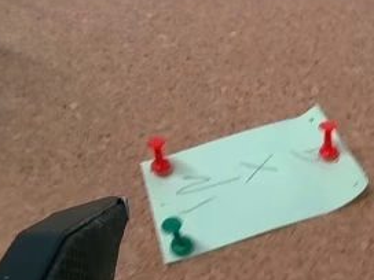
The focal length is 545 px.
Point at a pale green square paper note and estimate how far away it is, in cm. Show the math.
Position in the image: (253, 180)
Edge pixels: (153, 214), (348, 151)
Apparent size = √((348 - 153)² + (214 - 151)²) = 205 px
True size ≈ 7.7 cm
Depth = focal length × true size / apparent size = 545 × 7.7 / 205 = 20.5 cm
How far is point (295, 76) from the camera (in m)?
0.25
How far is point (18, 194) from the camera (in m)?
0.21
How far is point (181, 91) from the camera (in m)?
0.24
